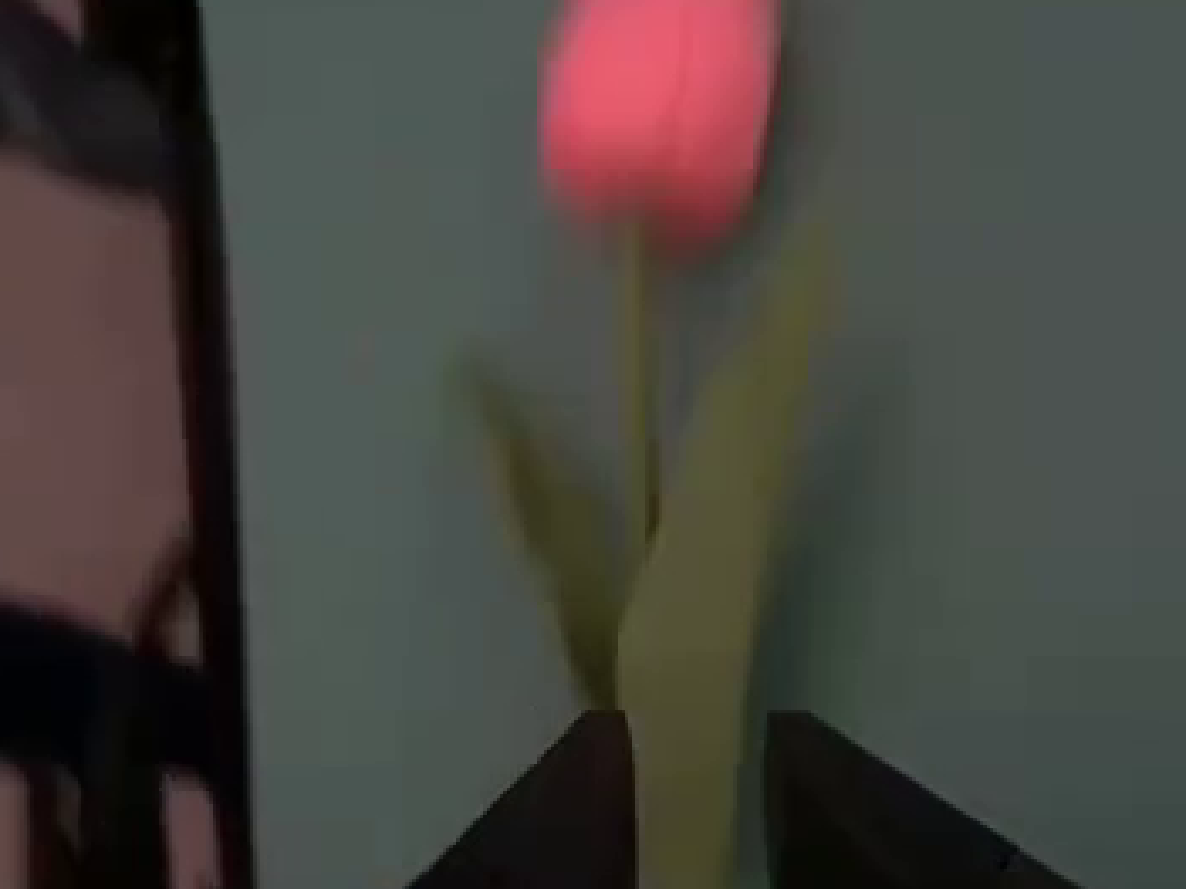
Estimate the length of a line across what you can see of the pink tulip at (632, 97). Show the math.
Real span ~ 3.3 cm
Edge pixels: (540, 92), (773, 105)
Span in pixels = sqrt((773 - 540)**2 + (105 - 92)**2) = 233 px
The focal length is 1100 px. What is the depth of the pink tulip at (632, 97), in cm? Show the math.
Distance = focal length * real span / span in pixels = 1100 * 3.3 / 233 = 15.6 cm
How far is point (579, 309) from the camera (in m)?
0.180
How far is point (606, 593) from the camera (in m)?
0.165
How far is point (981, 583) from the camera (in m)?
0.142
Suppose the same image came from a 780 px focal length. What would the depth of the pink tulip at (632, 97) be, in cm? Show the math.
Distance = focal length * real span / span in pixels = 780 * 3.3 / 233 = 11.0 cm
